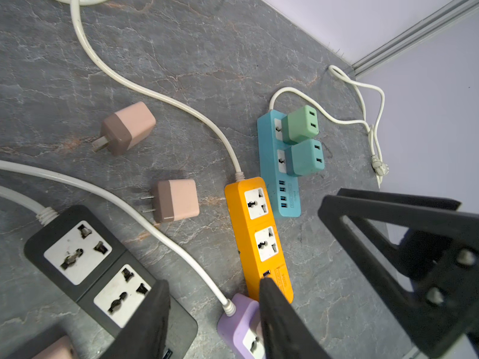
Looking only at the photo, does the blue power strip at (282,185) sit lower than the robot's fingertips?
no
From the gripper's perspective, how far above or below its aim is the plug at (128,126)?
42 millimetres up
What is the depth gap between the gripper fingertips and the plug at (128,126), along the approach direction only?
129 millimetres
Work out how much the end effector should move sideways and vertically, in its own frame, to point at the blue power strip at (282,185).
108 millimetres right, 56 millimetres down
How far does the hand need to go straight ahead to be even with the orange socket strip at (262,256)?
121 millimetres
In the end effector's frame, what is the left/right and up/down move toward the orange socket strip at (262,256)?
66 millimetres right, 108 millimetres down
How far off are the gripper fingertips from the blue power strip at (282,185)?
233 millimetres
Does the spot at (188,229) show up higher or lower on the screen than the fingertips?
higher
